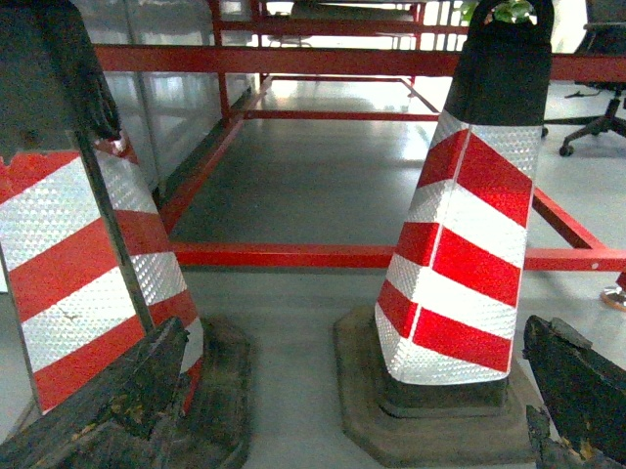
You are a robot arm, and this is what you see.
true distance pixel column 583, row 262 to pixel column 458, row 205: 581 mm
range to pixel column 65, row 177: 407 mm
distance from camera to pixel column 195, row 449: 586 mm
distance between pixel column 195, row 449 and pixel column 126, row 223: 355 mm
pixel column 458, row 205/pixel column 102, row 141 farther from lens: Pixel column 458, row 205
